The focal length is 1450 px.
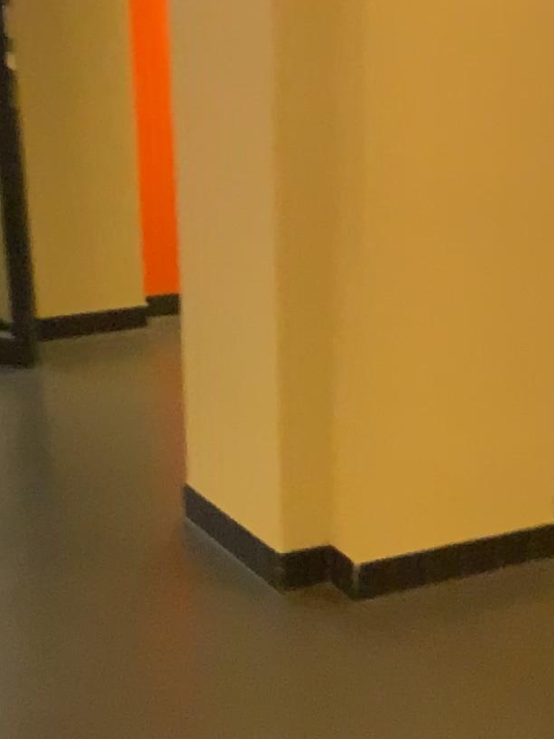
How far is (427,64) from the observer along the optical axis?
118 inches

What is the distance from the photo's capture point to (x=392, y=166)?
3045 millimetres

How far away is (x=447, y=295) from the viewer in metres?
3.18

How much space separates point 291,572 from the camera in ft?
11.1

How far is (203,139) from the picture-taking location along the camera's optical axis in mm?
3310

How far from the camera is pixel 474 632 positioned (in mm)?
3087

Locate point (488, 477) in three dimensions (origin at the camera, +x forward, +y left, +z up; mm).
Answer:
(3368, -494, -253)

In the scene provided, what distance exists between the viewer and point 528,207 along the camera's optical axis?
10.5 ft

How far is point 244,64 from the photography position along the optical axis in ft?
10.2

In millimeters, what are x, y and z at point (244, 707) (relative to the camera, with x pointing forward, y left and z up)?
(2791, 64, -662)

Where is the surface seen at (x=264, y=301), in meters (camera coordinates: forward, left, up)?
(3.23, 0.03, 0.15)

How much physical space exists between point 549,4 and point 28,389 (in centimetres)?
246

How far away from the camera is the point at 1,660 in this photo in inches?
118
